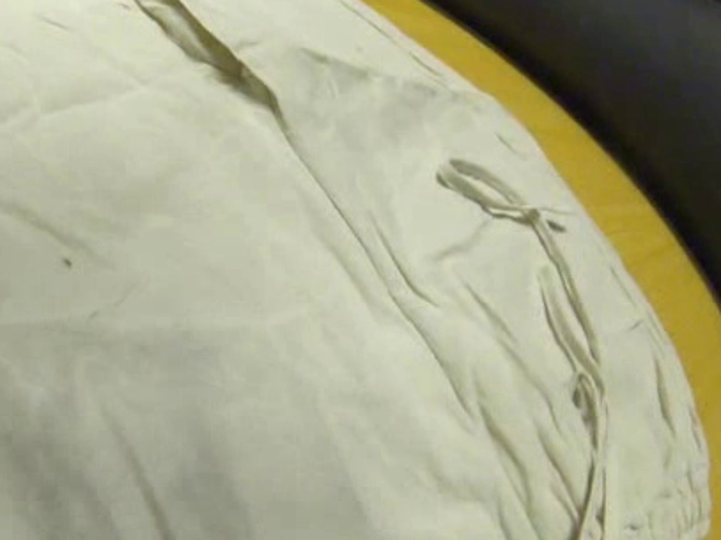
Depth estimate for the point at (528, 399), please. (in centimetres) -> 25.7 cm.
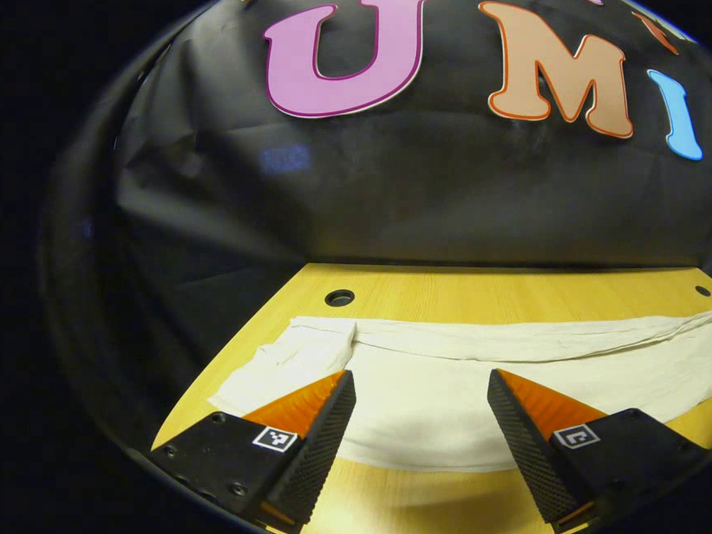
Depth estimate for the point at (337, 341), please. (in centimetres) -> 35.3 cm.
